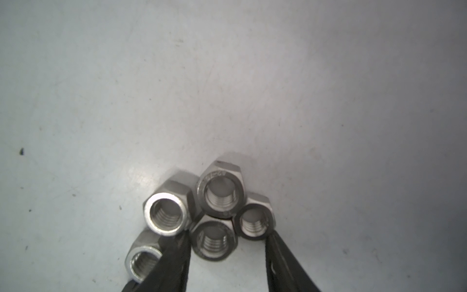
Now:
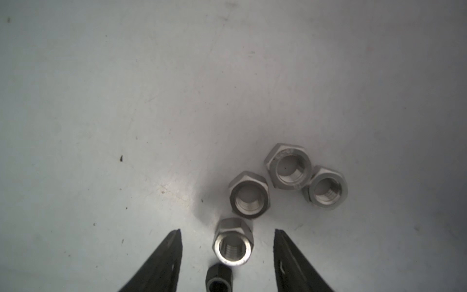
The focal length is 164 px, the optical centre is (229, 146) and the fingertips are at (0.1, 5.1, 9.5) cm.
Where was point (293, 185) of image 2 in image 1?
[222, 211]
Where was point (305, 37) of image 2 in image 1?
[242, 30]
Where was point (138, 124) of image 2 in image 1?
[42, 112]
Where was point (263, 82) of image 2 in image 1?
[192, 78]
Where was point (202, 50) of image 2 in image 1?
[120, 29]
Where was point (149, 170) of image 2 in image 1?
[56, 168]
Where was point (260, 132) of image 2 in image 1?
[188, 137]
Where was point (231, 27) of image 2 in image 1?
[156, 7]
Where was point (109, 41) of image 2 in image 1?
out of view
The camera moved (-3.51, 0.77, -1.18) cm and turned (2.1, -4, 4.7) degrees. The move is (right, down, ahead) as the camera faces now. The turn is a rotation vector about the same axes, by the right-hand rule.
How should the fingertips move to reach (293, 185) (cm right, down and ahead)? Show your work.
In image 1: (222, 211)
Lens distortion: small
Corrected for the turn = (222, 211) rotated by (-2.1, 4, -4.7) degrees = (239, 218)
Parallax in x = 239 - 293 = -54 px
Pixels from centre = 239 - 229 = 10 px
Depth = (focal length * move right - pixels from centre * move ahead) / parallax = (164 * (-3.51) - 10 * (-1.18)) / (-54) = (-575.64 - (-11.8)) / (-54) = -563.84 / (-54) = 10.4 cm
Right of the camera = (x - centre x) * depth / focal length = (293 - 229) * 10.4 / 164 = 4.1 cm
Down from the camera = (y - centre y) * depth / focal length = (185 - 146) * 10.4 / 164 = 2.5 cm
From the fingertips = (right, down, depth) - fingertips = (4.1, 2.5, 10.4) - (0.1, 5.1, 9.5) = (4.0, -2.6, 0.9) cm
Between the fingers? no
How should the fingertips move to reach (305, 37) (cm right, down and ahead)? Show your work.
In image 1: (242, 30)
Lens distortion: small
Corrected for the turn = (242, 30) rotated by (-2.1, 4, -4.7) degrees = (244, 37)
Parallax in x = 244 - 305 = -61 px
Pixels from centre = 244 - 229 = 15 px
Depth = (focal length * move right - pixels from centre * move ahead) / parallax = (164 * (-3.51) - 15 * (-1.18)) / (-61) = (-575.64 - (-17.7)) / (-61) = -557.94 / (-61) = 9.1 cm
Right of the camera ~ 4.2 cm
Down from the camera ~ -5.7 cm
From the fingertips = (right, down, depth) - fingertips = (4.2, -5.7, 9.1) - (0.1, 5.1, 9.5) = (4.1, -10.8, -0.4) cm
Between the fingers? no
